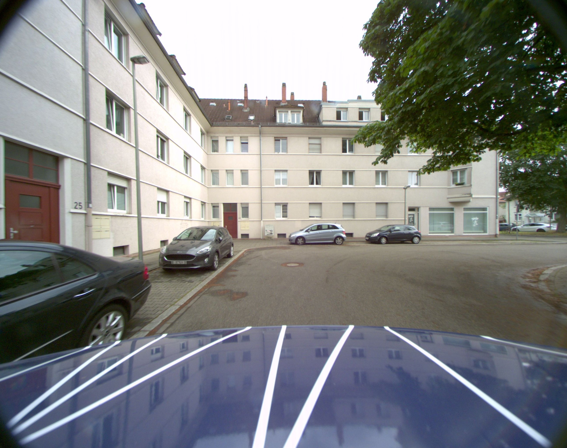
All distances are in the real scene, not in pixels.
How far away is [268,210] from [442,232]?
1668 cm

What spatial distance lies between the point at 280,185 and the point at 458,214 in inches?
679

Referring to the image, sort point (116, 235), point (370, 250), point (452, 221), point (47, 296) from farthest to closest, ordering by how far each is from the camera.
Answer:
point (452, 221)
point (370, 250)
point (116, 235)
point (47, 296)

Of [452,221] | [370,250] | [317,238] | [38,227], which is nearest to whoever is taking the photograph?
[38,227]

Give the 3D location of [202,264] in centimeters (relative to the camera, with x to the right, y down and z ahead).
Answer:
(-252, 117, 606)

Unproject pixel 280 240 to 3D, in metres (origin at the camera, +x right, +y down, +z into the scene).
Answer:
(-0.32, 1.30, 17.80)

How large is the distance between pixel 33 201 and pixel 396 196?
21595 millimetres

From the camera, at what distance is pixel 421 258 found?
8.97 meters

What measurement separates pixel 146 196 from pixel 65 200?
12.3 feet

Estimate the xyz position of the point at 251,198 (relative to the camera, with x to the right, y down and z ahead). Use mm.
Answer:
(-2975, -2486, 18001)

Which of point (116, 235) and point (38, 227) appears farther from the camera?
point (116, 235)

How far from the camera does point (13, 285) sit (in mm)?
2022

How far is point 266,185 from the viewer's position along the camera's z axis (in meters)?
18.0

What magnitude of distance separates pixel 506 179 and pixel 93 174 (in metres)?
38.1

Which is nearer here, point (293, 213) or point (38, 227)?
point (38, 227)

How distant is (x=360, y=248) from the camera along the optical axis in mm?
12682

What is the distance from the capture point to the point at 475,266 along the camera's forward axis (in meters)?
7.58

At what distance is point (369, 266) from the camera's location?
7.46 meters

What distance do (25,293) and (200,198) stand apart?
15028 millimetres

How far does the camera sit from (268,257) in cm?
986

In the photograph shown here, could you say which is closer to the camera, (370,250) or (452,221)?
(370,250)

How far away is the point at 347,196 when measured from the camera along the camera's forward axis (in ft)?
60.1

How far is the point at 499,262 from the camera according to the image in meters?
8.32
